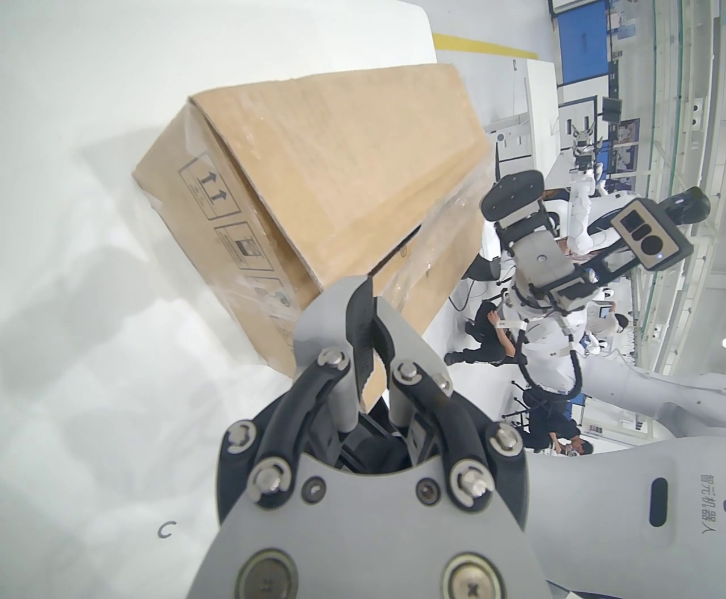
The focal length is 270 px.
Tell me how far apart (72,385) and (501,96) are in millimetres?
3749

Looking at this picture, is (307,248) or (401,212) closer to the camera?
(307,248)

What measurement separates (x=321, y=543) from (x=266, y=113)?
176 mm

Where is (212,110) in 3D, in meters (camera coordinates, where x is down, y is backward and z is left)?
(-0.087, -0.120, 0.073)

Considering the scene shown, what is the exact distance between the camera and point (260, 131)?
0.450 feet

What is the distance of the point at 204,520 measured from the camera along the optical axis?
29.0 cm

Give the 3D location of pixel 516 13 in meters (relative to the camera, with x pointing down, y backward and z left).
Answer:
(-3.457, -2.952, -1.755)

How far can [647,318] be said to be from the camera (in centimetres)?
484.3

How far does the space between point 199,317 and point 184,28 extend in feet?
0.898

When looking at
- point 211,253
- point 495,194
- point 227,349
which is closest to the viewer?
point 211,253

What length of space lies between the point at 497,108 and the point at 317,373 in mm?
3548

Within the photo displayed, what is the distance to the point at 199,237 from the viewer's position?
20.6 cm

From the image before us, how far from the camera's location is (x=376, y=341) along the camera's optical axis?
0.371ft

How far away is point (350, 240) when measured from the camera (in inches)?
6.95

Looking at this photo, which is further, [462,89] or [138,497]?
[462,89]

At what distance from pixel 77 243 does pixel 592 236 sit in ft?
6.387

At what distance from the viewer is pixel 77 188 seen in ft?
0.639

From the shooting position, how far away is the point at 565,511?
411 mm

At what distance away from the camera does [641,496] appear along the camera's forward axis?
33.5cm

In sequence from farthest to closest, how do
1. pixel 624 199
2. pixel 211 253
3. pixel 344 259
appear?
1. pixel 624 199
2. pixel 211 253
3. pixel 344 259

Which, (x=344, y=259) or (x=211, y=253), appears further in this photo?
(x=211, y=253)

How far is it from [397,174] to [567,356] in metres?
0.285

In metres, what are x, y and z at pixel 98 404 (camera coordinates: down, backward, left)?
(0.091, -0.218, 0.234)
